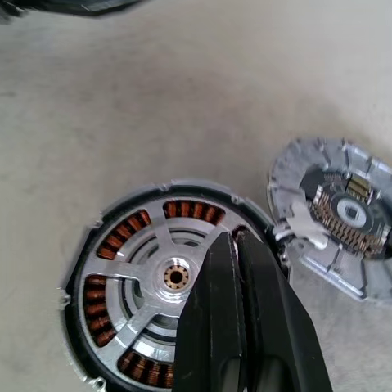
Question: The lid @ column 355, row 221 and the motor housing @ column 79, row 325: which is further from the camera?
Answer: lid

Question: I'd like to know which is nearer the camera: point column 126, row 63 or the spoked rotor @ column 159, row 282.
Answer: spoked rotor @ column 159, row 282

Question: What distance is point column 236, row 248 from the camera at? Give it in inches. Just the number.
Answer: 3.6

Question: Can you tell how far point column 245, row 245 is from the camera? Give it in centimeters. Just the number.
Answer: 8.5

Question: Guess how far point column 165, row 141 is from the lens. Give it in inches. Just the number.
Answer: 7.7

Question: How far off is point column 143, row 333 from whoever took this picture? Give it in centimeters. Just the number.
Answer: 11.4

